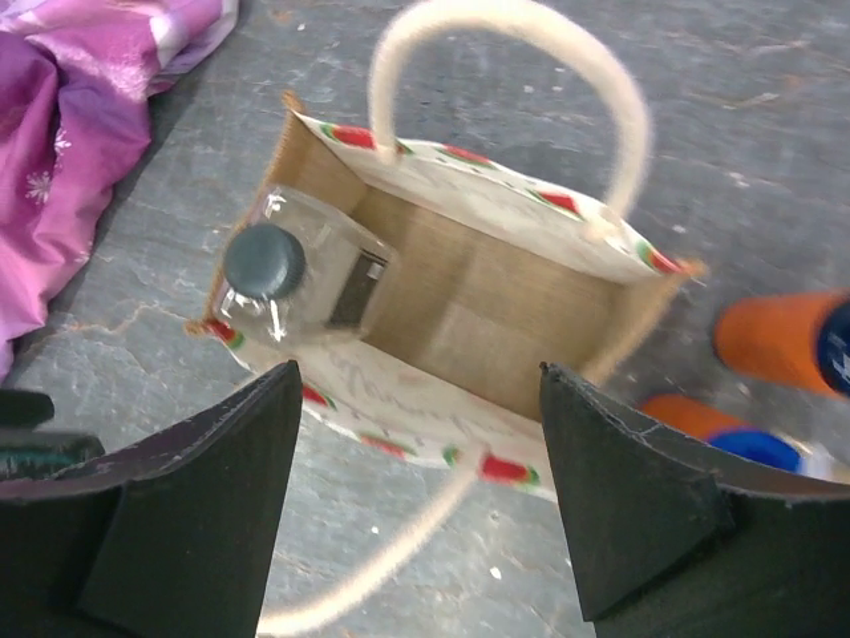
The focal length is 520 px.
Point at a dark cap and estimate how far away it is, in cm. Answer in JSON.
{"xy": [263, 258], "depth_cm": 22.9}
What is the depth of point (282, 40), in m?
0.418
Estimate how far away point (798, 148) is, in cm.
36.1
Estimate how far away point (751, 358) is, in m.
0.316
